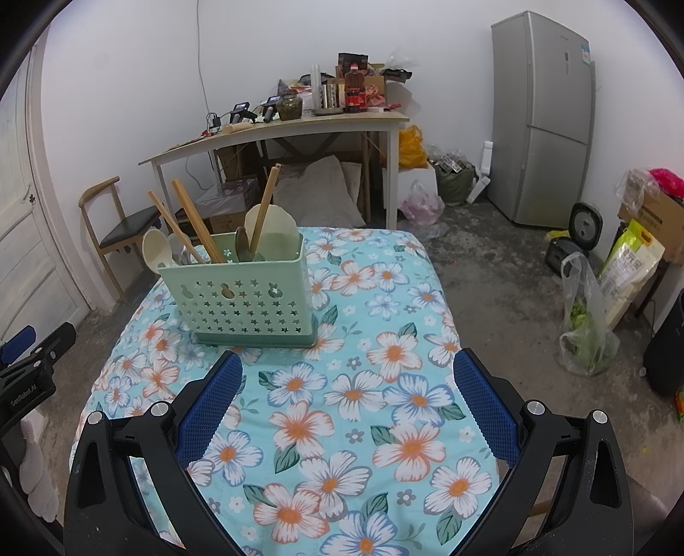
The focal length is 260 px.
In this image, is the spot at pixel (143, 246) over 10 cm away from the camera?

yes

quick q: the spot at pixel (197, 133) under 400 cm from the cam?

yes

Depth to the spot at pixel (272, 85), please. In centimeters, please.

167.7 cm

